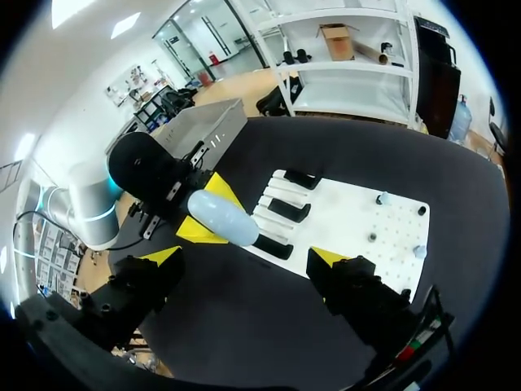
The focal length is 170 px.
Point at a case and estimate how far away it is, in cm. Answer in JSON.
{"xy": [221, 218], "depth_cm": 10.8}
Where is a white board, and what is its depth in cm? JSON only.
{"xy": [350, 215], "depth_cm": 22.2}
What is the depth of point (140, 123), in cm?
289.3
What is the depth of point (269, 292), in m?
0.22
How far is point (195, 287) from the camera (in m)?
0.27
